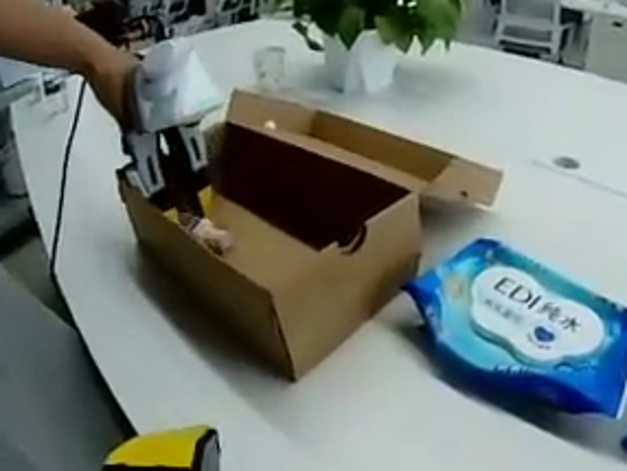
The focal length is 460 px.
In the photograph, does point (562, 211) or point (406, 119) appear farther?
point (406, 119)

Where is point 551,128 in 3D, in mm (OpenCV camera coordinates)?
(386, -182, 680)

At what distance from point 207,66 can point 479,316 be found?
1111 mm

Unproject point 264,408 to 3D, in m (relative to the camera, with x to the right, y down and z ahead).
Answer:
(-0.042, 0.122, 0.319)

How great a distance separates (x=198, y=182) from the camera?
0.474m

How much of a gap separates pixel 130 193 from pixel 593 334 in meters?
0.439

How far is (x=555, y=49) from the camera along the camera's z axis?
9.221ft

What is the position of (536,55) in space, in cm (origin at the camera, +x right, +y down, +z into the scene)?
(159.4, -138.0, 300.1)

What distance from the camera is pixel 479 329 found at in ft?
1.023

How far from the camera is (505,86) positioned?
0.890 meters

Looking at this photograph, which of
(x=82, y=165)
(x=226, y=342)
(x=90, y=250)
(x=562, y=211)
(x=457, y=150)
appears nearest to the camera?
(x=226, y=342)

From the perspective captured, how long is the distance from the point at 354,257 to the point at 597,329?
0.617 ft

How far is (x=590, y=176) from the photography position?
535mm

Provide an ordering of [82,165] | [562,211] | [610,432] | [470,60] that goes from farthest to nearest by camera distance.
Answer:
[470,60] > [82,165] > [562,211] > [610,432]

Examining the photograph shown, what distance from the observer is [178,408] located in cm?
32.6

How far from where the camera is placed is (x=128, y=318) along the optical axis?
41.4 cm

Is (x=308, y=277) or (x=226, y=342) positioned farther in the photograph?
(x=226, y=342)

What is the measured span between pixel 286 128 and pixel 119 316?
33.4 centimetres

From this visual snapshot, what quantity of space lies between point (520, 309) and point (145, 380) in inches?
11.92

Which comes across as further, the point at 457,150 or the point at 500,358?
the point at 457,150

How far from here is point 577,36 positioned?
2.859 m

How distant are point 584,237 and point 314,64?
0.849 m

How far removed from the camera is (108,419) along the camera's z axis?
12.98 inches
